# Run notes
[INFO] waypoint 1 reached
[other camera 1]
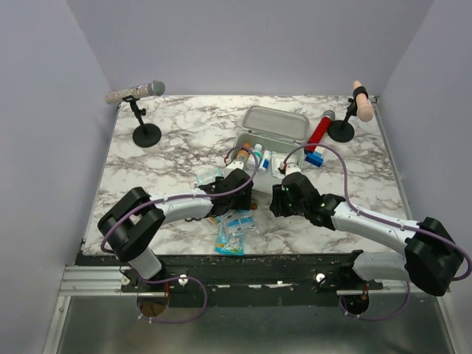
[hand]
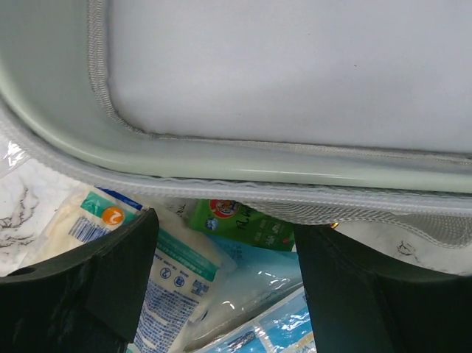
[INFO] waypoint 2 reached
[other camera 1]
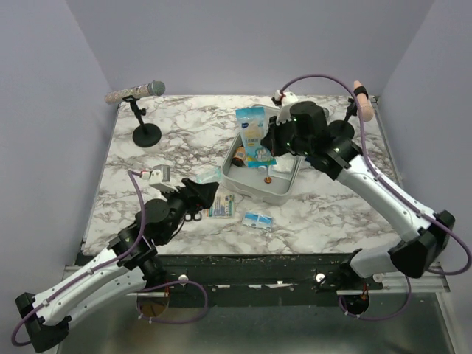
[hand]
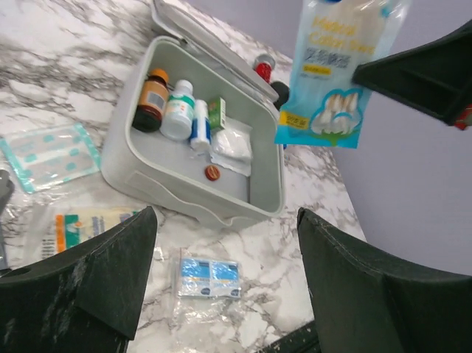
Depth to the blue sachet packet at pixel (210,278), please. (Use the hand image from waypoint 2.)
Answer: About 38.9 cm from the camera.
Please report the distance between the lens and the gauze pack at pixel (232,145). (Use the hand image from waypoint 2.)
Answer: I'd say 50.0 cm.
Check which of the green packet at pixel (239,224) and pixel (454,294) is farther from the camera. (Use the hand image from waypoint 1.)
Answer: The farther one is the green packet at pixel (239,224).
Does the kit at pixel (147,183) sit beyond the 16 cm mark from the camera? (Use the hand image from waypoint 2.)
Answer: Yes
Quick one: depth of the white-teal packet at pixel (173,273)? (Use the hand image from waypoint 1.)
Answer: I'd estimate 15.0 cm.
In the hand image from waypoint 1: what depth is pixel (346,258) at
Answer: 8.3 cm.
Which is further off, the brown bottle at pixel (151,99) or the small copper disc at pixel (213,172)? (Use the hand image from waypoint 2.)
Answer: It's the small copper disc.
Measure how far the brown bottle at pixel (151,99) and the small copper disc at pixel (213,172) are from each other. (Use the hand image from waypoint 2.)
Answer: Around 14.1 cm.
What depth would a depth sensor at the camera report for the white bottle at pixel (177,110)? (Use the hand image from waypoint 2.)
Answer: I'd say 41.5 cm.
